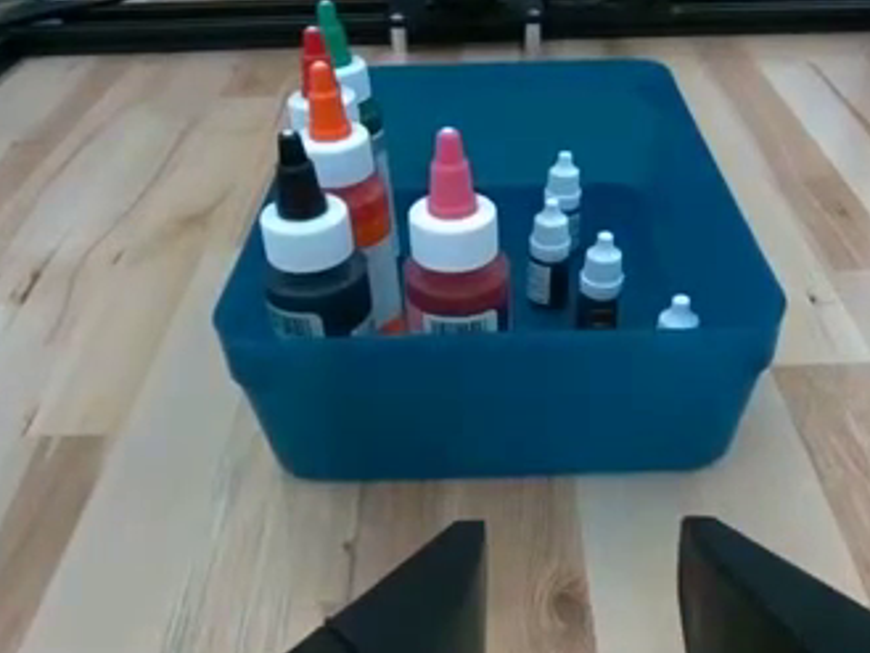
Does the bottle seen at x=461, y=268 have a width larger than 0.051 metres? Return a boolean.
false
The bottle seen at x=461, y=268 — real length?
about 0.061 metres
